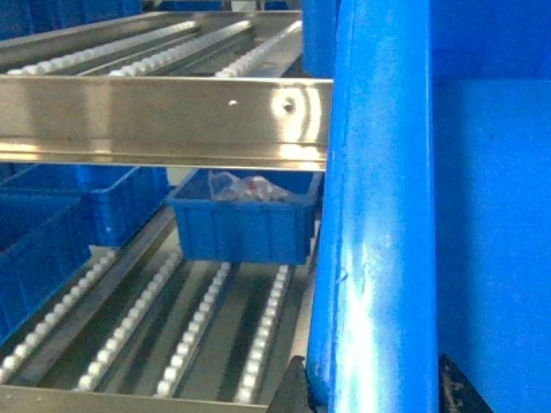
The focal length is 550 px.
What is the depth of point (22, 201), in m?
1.34
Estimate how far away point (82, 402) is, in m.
0.88
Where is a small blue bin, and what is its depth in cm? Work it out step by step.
Position in the image: (221, 230)
Opposite edges: (176, 215), (313, 218)
Size in the image = √((313 − 176)² + (218 − 215)²) = 137 px
Real size ≈ 30.7 cm
Distance = focal length × real size / size in the image = 550 × 30.7 / 137 = 123.2 cm
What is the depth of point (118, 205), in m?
1.47
